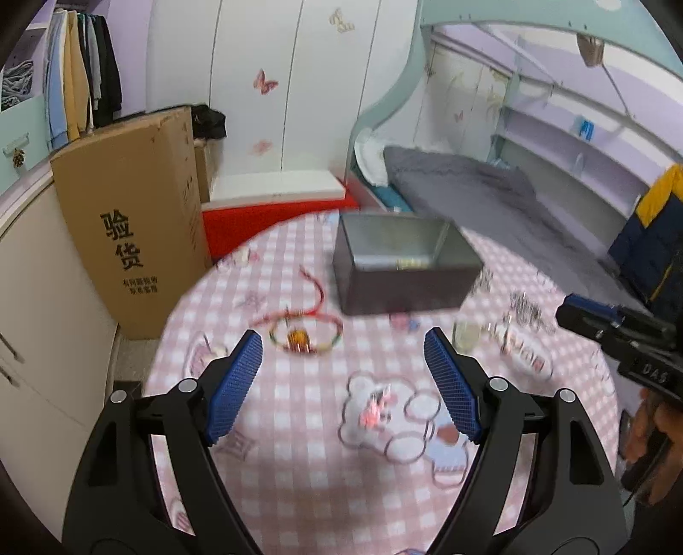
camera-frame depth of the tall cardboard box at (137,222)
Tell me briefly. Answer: The depth is 59.1 cm.
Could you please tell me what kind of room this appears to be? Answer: It appears to be a bedroom, with a bed and hanging clothes behind a round table.
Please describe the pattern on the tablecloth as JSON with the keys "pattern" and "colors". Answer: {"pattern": "checked", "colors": ["pink", "white"]}
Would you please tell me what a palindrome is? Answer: A palindrome is a word or phrase that reads the same forwards and backwards, such as "level".
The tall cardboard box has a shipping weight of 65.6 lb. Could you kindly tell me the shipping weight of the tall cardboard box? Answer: 65.6 lb
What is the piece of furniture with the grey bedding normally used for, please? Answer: It is a bed, which is normally used for sleeping or resting.
